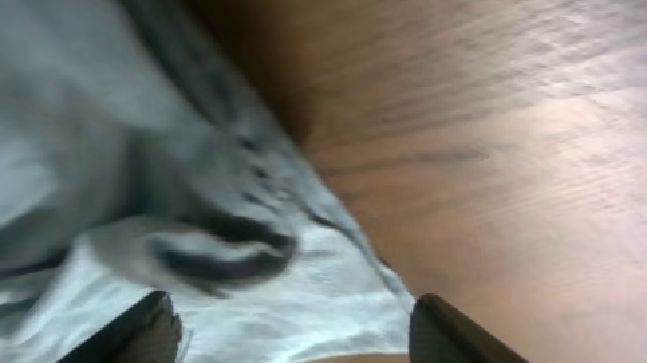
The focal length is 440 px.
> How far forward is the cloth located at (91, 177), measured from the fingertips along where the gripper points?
3.2 centimetres
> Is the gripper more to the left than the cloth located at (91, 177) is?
No
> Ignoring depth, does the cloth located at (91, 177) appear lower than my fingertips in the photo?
No
